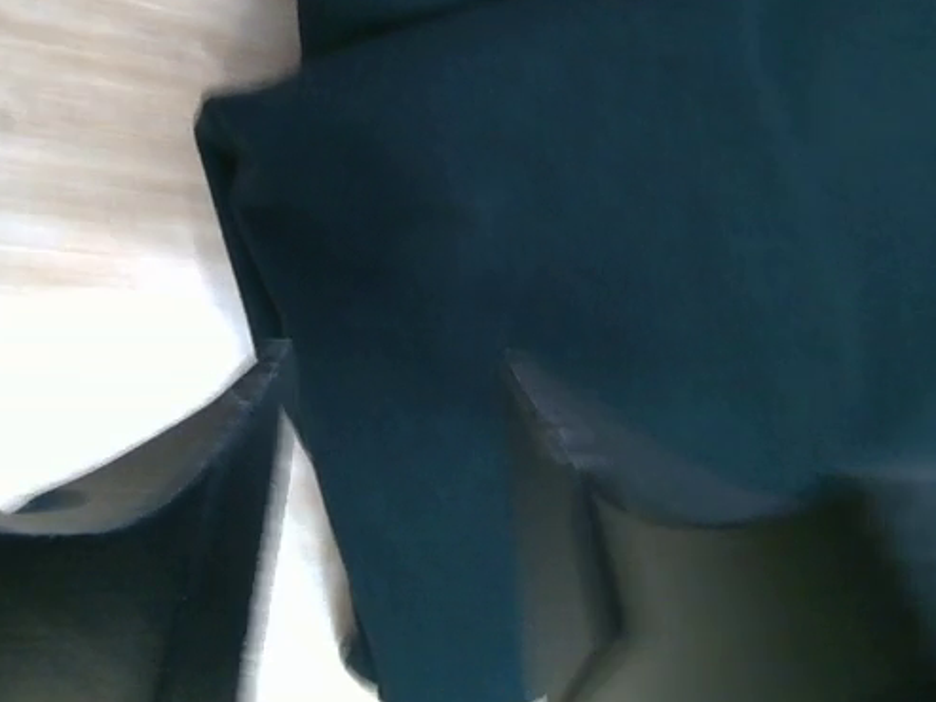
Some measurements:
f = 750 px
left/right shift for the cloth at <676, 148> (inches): right: 3
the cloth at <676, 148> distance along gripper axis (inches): 3
